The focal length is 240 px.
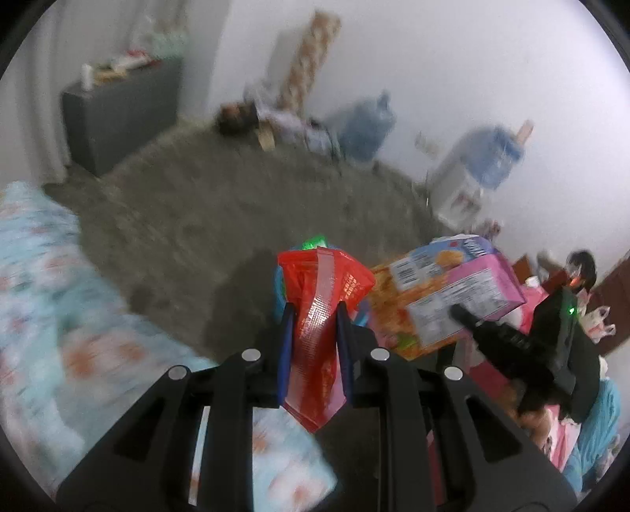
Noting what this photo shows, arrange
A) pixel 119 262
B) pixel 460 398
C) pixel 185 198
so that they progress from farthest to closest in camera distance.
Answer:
pixel 185 198, pixel 119 262, pixel 460 398

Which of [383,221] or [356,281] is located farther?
[383,221]

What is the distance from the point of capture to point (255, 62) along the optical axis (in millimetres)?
1164

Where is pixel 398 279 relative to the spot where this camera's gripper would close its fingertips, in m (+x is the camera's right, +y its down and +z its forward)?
(0.109, 0.004, 0.175)

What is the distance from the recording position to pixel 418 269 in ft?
0.99

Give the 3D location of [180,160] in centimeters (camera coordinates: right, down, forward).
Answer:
(-62.4, -41.4, 93.9)

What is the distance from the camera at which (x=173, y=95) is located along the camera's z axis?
88.4 cm

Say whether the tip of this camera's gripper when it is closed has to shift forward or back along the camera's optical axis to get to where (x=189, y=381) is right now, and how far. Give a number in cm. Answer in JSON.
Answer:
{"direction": "back", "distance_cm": 7.0}

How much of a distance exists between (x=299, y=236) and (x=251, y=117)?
2.430 feet

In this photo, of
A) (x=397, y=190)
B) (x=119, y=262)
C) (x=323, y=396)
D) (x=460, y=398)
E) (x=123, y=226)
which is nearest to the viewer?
(x=460, y=398)

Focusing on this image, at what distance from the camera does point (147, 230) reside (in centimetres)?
70.7

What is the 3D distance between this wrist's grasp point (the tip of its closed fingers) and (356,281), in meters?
0.03

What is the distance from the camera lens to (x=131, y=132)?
2.505 feet

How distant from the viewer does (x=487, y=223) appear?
1.48 m

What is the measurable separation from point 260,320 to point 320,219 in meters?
0.52

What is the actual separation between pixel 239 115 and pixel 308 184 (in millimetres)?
540

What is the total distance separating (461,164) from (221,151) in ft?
4.76

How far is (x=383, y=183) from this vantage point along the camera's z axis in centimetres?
144.2

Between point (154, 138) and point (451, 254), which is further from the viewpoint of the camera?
point (154, 138)

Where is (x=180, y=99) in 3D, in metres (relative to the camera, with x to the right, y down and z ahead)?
(-0.767, -0.850, 1.015)

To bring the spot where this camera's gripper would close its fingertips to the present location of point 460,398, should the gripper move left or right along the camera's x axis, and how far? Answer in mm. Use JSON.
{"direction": "right", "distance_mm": 43}

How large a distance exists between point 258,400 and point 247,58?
5.280 ft

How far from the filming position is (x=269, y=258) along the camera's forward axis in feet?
2.76

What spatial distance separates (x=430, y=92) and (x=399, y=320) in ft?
4.89

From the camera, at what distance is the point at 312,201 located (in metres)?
1.09

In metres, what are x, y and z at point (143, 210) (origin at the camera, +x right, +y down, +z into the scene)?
(-0.651, -0.152, 0.739)

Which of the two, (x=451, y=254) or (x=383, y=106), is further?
(x=383, y=106)
